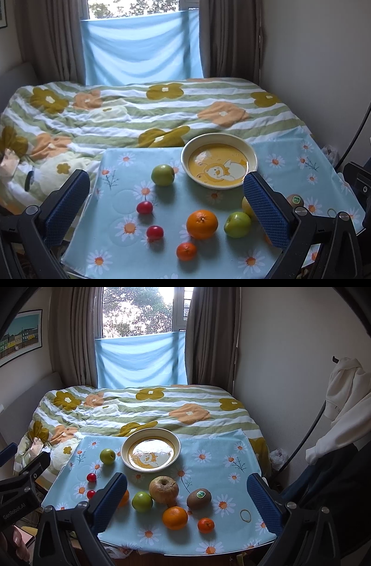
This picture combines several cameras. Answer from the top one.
The width across the green apple at (163, 174) works out to 54mm.
Straight-line distance, the cream bowl at (219, 165) to the green apple at (163, 174): 157mm.
